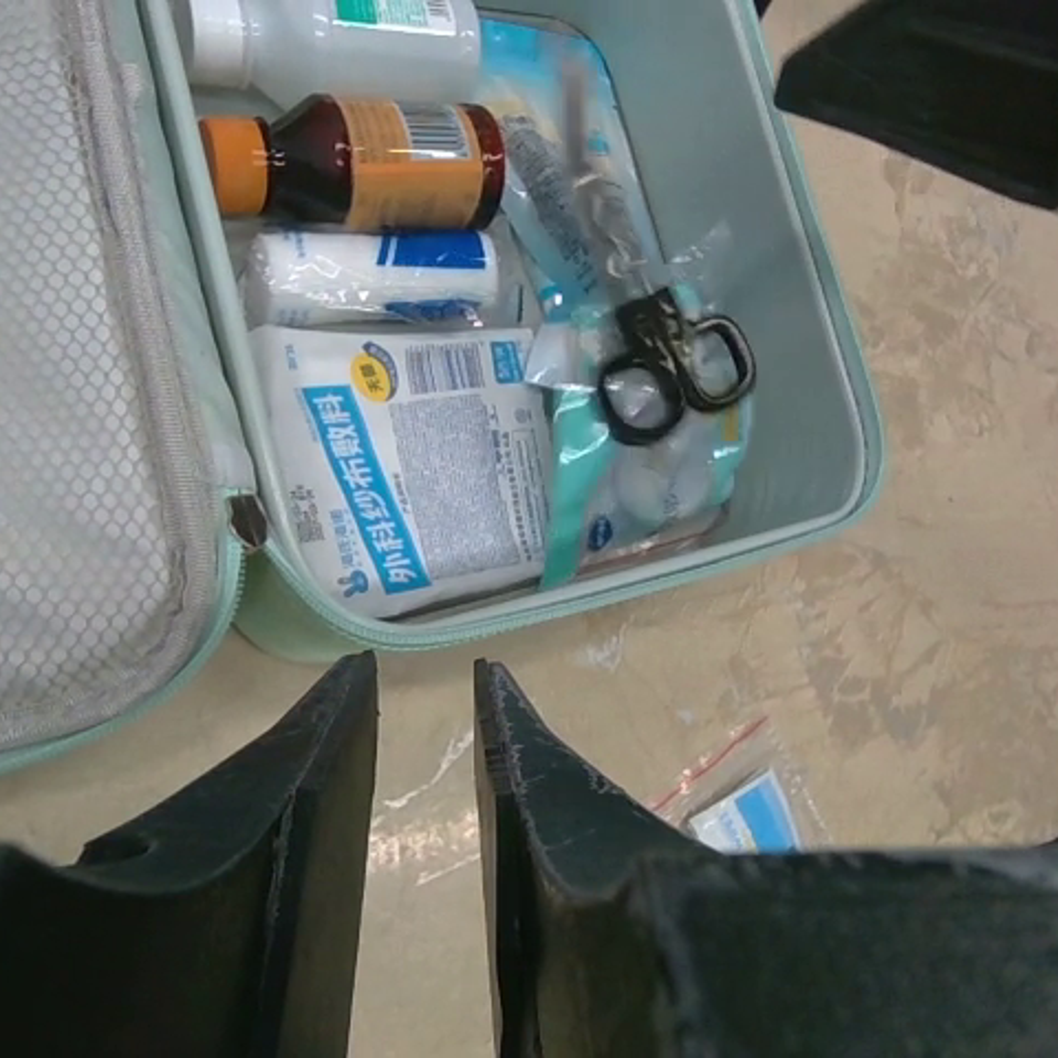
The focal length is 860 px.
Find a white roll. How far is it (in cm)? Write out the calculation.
Pixel: (307, 276)
Edge pixels: (372, 236), (372, 320)
Size in the image = 320 - 236 = 84 px
Actual size ≈ 2.8 cm
Depth = focal length × actual size / size in the image = 860 × 2.8 / 84 = 28.7 cm
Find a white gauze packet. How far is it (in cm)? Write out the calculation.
Pixel: (408, 435)
Edge pixels: (389, 333), (443, 601)
Size in the image = √((443 - 389)² + (601 - 333)²) = 273 px
Actual size ≈ 9.2 cm
Depth = focal length × actual size / size in the image = 860 × 9.2 / 273 = 29.0 cm
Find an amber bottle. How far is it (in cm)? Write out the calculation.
Pixel: (355, 164)
Edge pixels: (348, 225), (355, 102)
Size in the image = √((355 - 348)² + (225 - 102)²) = 123 px
Actual size ≈ 3.8 cm
Depth = focal length × actual size / size in the image = 860 × 3.8 / 123 = 26.6 cm
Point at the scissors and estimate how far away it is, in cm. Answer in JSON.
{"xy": [660, 336], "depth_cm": 30.8}
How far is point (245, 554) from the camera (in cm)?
19.9
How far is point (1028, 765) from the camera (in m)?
0.442
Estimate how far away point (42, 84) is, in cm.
19.5
